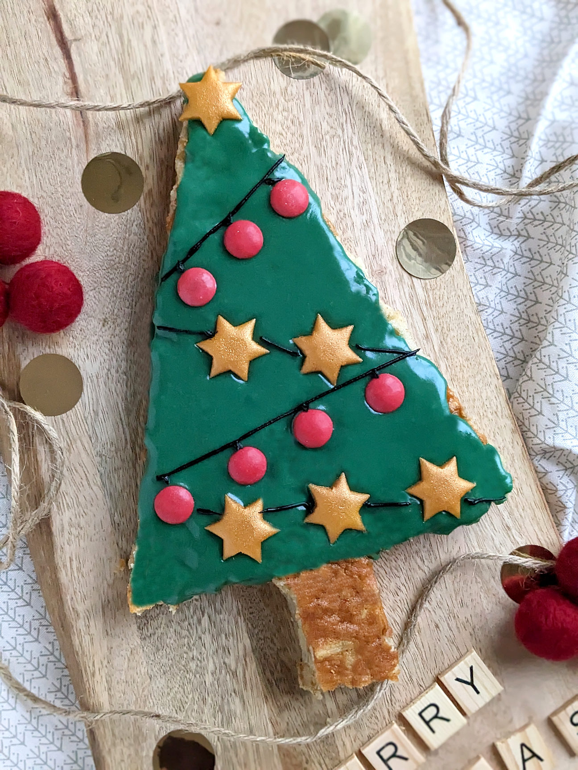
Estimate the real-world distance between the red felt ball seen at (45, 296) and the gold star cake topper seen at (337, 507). Around 151mm, point to point.
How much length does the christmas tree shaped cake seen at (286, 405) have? Around 264mm long.
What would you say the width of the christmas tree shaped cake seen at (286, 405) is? I'd say 126mm.
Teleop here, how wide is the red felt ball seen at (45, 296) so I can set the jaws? Around 31mm across.
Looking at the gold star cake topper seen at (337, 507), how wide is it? Around 28mm across.
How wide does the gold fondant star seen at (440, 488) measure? About 29mm.
